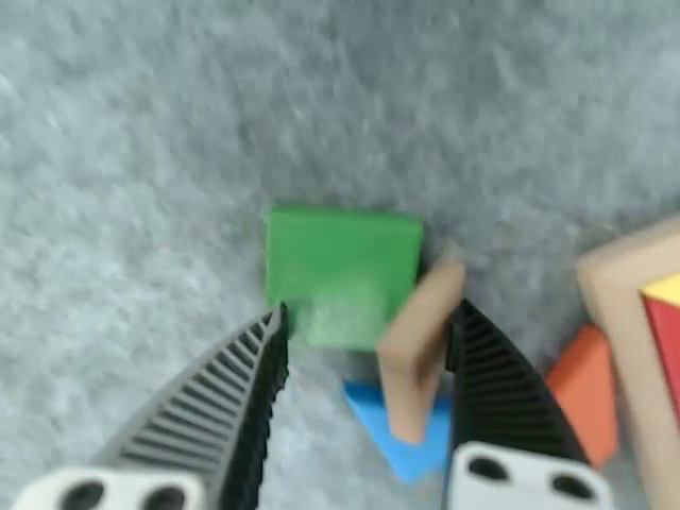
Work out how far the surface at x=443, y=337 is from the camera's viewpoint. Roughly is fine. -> 12 centimetres
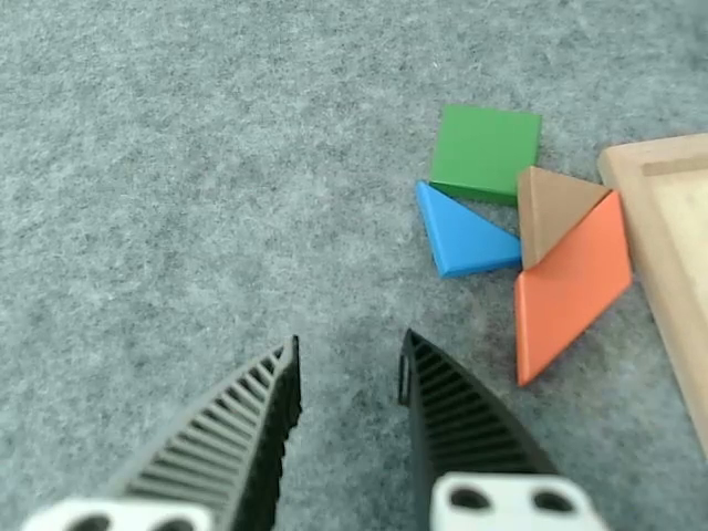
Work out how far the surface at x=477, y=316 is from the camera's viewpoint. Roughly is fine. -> 15 centimetres
